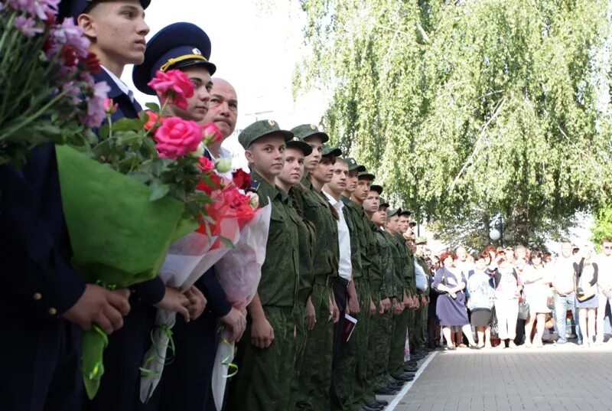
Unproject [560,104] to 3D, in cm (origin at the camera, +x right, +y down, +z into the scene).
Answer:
(568, -225, 2197)

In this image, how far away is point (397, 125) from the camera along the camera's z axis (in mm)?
22172

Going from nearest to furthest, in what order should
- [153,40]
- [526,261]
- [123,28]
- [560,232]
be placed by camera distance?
[123,28]
[153,40]
[526,261]
[560,232]

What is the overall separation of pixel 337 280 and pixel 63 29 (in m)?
6.04

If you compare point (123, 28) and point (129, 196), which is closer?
point (129, 196)

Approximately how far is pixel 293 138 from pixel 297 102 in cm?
1695

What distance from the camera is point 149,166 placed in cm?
271

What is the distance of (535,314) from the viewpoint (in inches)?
776

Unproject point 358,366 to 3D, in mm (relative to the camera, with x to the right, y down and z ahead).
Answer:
(492, 1516, 9242)

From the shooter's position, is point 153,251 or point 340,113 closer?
point 153,251

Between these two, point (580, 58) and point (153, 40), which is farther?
point (580, 58)

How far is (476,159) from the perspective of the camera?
22203 millimetres

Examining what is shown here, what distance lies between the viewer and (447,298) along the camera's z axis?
61.1 ft

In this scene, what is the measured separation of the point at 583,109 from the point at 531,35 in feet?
8.24

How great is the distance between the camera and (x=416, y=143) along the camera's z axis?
2233 centimetres

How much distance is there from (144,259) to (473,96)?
1946 cm

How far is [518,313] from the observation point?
776 inches

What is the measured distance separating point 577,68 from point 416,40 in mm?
3697

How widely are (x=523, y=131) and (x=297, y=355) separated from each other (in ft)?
55.4

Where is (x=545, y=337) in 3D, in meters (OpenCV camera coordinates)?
(5.25, 2.91, 21.61)

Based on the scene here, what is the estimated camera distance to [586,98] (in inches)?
893

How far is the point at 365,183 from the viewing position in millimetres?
10930

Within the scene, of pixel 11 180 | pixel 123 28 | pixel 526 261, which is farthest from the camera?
pixel 526 261
